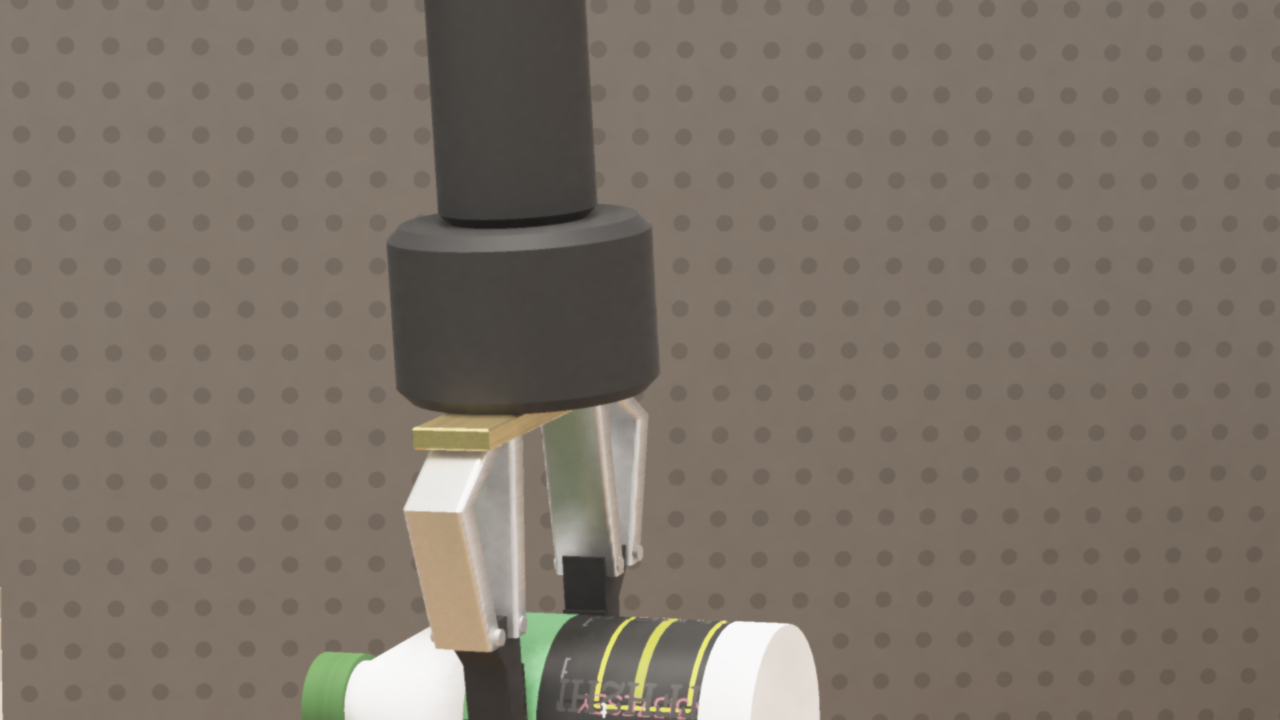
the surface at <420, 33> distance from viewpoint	136.0 inches
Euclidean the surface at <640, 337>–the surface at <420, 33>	99.7 inches
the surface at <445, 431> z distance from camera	36.5 inches
